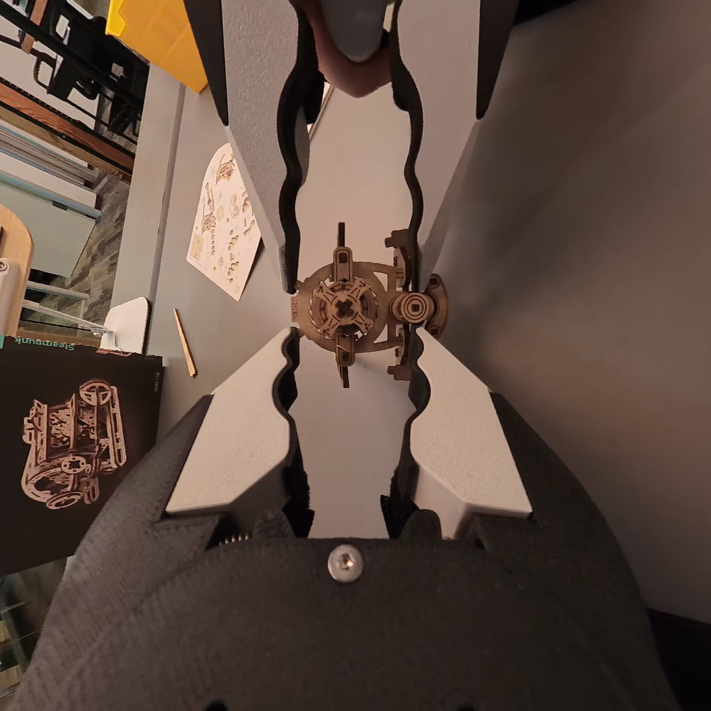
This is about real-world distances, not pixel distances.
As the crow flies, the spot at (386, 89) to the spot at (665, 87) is 17.0 cm.
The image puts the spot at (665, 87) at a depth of 13.2 cm.
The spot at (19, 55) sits 308.1 cm from the camera.
